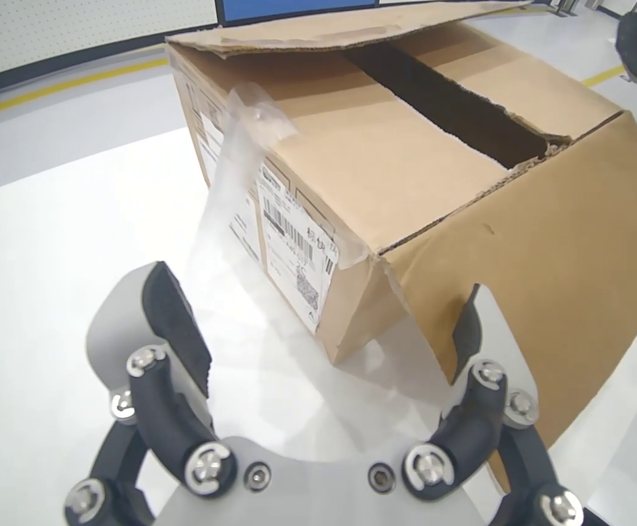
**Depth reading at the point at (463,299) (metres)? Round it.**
0.13 m.

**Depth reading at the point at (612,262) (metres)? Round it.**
0.16 m.

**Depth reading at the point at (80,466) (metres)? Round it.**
0.20 m.

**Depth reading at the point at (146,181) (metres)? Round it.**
0.36 m.

